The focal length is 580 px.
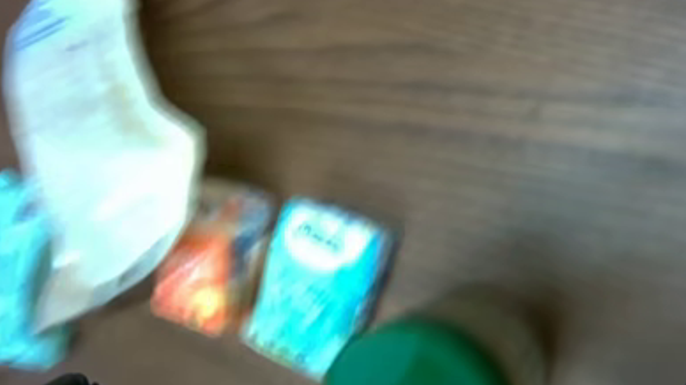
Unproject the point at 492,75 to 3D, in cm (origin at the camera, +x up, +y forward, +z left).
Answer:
(5.4, 26.1, -7.0)

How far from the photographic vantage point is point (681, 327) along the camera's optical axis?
8.59 inches

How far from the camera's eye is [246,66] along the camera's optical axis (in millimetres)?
330

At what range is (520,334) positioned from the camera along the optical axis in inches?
8.97

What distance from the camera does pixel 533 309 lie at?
0.813 ft

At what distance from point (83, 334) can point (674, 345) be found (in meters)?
0.344

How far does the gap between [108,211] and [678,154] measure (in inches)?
10.55

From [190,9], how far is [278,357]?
0.209 meters

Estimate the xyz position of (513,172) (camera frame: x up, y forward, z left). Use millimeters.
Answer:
(9, 254, -78)

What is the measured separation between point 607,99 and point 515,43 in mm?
49

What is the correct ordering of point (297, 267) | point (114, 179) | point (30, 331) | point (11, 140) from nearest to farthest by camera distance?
point (297, 267) → point (114, 179) → point (30, 331) → point (11, 140)

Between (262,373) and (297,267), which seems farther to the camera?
(262,373)

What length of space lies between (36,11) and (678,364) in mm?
385

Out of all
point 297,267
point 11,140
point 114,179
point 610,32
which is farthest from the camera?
point 11,140

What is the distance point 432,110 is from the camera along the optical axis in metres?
0.275

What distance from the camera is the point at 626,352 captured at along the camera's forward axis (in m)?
0.228

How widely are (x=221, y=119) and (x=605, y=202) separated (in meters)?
0.212

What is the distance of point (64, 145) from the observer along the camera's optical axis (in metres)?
0.315

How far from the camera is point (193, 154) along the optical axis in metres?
0.268

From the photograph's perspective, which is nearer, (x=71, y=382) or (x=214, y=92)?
(x=71, y=382)

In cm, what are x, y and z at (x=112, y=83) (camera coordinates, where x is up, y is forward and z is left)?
(5.5, 30.6, 11.7)

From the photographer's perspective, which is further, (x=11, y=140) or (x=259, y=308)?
(x=11, y=140)

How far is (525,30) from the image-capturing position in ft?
0.833
